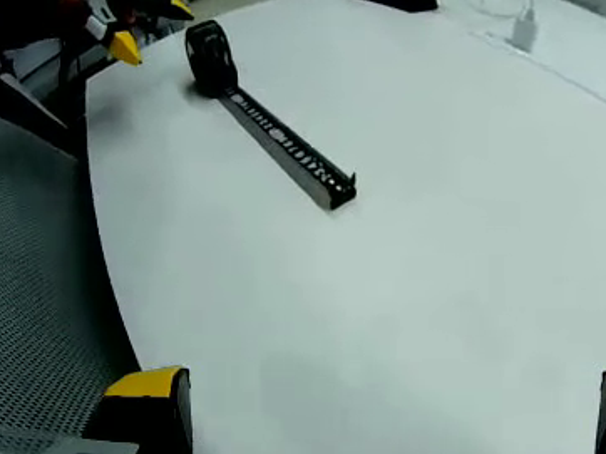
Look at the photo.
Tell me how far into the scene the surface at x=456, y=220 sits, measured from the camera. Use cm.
23.8
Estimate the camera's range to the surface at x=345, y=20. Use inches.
19.7
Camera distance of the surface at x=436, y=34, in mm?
439
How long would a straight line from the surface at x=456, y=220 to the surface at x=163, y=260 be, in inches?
8.8
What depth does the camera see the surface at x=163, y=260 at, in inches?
10.3
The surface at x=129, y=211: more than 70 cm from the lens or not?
No
